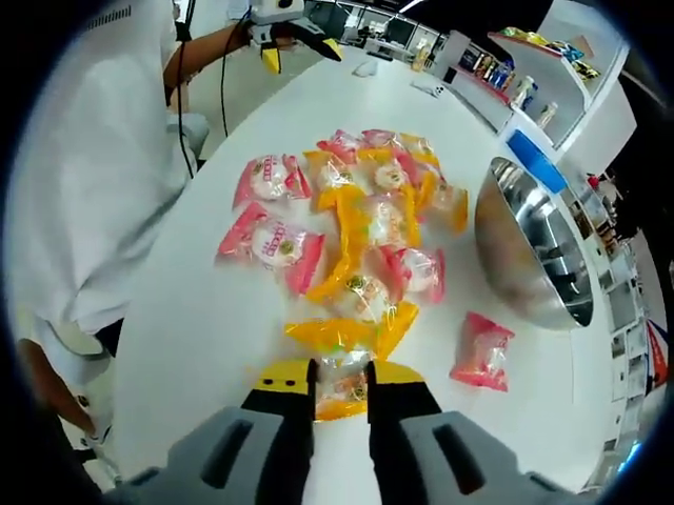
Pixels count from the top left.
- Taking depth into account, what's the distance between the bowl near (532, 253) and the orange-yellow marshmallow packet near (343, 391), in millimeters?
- 144 mm.
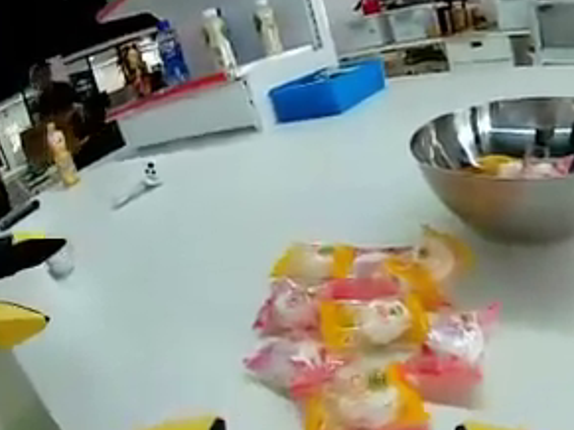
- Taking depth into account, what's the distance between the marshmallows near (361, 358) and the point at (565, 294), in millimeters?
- 147 mm.
